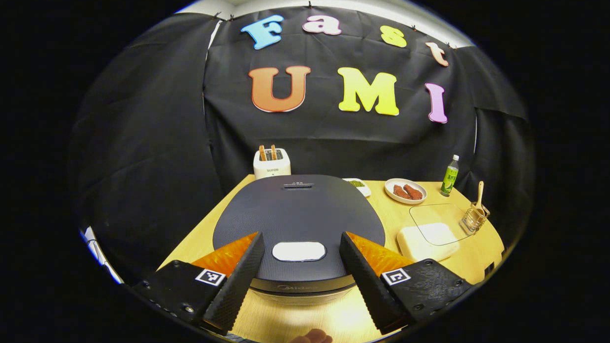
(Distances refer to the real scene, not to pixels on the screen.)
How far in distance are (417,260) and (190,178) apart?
3.269 ft

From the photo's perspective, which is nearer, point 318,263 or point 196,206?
point 318,263

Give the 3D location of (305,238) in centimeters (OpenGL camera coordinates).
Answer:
(0.0, -8.0, -15.3)

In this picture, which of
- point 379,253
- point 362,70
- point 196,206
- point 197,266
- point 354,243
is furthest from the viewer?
point 196,206

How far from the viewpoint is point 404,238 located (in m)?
0.30

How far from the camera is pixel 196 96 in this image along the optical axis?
0.60m

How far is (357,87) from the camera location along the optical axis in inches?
25.95

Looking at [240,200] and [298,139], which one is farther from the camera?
[298,139]

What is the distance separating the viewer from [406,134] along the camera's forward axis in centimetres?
70.6

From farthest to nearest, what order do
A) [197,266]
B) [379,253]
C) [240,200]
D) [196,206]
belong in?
[196,206] → [240,200] → [379,253] → [197,266]

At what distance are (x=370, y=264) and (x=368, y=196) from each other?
1.731ft

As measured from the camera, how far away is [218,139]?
782 millimetres

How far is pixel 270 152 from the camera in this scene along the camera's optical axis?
0.60 meters

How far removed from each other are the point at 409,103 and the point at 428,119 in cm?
15.5

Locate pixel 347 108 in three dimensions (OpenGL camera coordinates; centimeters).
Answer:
(20.7, 35.7, -70.7)

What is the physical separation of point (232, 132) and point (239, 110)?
0.14 meters

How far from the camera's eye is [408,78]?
571 mm

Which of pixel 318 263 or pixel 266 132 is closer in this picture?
pixel 318 263

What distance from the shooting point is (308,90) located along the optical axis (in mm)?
681

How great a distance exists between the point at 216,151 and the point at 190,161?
175 millimetres

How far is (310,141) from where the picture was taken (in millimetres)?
764

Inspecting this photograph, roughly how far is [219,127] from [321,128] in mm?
552

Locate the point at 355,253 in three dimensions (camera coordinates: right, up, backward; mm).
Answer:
(39, -72, -104)
